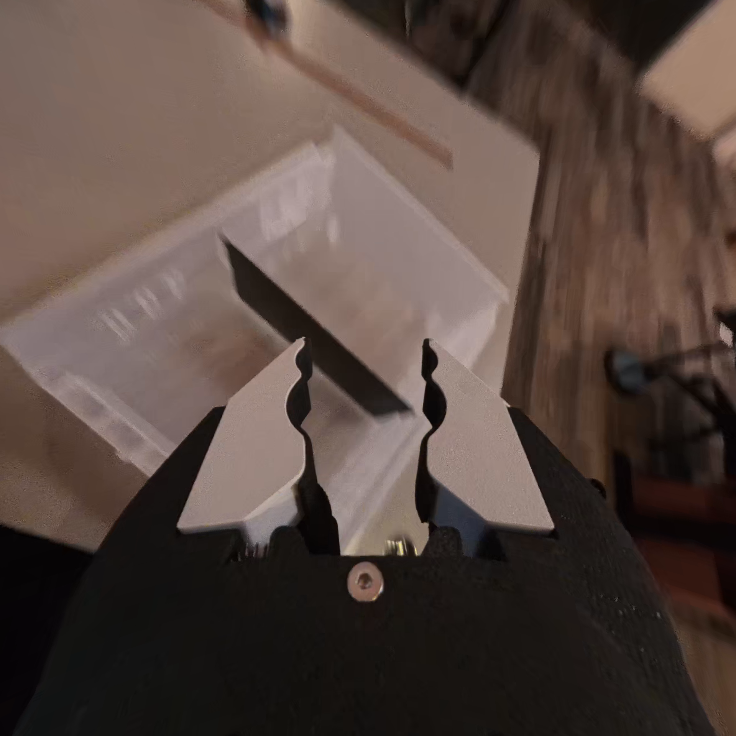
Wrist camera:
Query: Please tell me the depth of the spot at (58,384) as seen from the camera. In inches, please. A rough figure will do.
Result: About 8 inches
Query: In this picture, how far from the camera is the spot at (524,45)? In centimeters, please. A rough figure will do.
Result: About 222 centimeters
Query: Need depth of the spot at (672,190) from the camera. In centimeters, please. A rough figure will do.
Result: About 238 centimeters
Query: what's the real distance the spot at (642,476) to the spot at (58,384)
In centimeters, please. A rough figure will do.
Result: About 195 centimeters
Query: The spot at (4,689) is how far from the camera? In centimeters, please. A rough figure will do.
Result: About 19 centimeters
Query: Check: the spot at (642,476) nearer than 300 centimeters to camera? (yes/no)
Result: Yes
